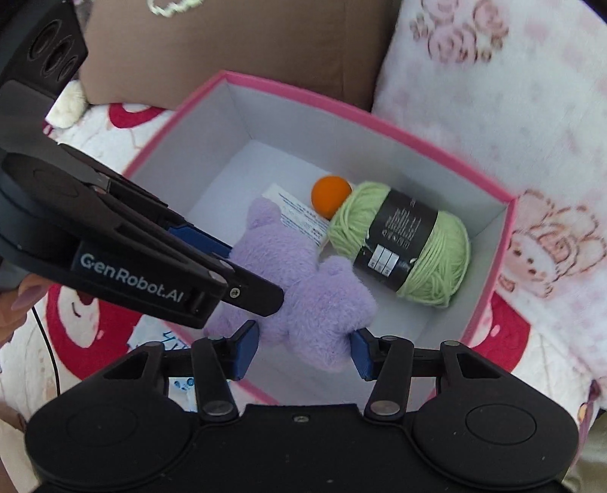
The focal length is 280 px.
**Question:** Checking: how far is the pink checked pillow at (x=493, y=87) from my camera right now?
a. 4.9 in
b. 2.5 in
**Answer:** a.

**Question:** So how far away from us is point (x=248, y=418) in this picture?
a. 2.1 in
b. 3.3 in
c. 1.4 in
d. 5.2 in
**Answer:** a.

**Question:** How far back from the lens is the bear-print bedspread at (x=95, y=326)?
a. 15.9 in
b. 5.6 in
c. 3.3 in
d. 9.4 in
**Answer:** d.

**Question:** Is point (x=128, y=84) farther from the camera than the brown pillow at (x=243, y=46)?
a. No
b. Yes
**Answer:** b.

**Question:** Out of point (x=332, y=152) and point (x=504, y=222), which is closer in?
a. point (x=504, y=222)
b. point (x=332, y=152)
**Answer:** a.

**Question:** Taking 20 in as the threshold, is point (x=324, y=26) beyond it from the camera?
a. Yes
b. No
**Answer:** b.

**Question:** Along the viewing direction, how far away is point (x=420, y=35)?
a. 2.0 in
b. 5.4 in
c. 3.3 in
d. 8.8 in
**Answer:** b.

